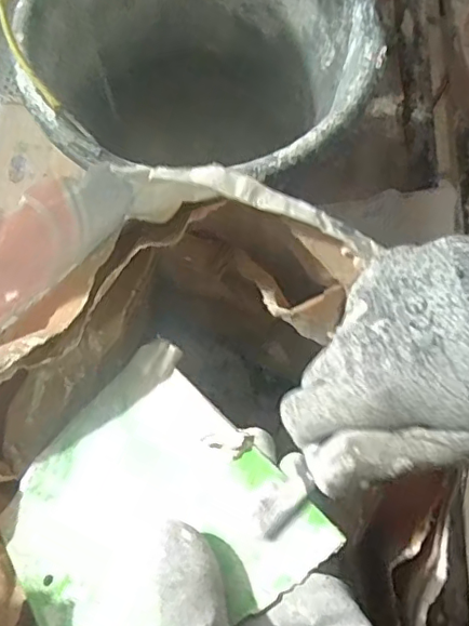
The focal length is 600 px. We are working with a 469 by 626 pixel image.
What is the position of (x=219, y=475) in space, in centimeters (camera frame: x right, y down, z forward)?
(-0.7, 8.0, 30.8)

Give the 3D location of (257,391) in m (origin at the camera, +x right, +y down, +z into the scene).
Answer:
(0.020, 0.069, 0.542)

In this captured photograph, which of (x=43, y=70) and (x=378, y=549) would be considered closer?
(x=378, y=549)

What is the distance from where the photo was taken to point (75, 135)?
39.4cm

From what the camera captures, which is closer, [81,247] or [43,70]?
[81,247]

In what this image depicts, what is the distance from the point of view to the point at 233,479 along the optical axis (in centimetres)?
30.4

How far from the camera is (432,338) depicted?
0.26m

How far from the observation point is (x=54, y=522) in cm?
32.1

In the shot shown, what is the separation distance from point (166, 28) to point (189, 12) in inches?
1.11

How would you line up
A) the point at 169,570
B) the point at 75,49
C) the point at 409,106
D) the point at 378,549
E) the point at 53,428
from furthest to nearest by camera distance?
the point at 409,106 > the point at 75,49 > the point at 53,428 > the point at 378,549 > the point at 169,570

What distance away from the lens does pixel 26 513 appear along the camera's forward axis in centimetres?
33.1

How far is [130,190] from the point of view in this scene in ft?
1.12

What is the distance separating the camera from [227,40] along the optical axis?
58.8cm

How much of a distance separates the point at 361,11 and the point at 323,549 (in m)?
0.38

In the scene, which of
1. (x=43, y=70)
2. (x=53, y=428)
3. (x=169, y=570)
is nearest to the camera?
(x=169, y=570)

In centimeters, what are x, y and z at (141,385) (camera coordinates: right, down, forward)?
(-5.6, 4.3, 36.3)

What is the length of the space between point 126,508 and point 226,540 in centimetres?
5.8

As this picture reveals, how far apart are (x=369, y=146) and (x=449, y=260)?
411 millimetres

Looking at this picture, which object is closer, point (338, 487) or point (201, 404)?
point (338, 487)

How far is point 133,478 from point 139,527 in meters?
0.03

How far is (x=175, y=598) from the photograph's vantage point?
252 mm

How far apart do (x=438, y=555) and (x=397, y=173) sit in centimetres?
45.6

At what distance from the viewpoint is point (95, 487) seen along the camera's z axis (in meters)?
0.33
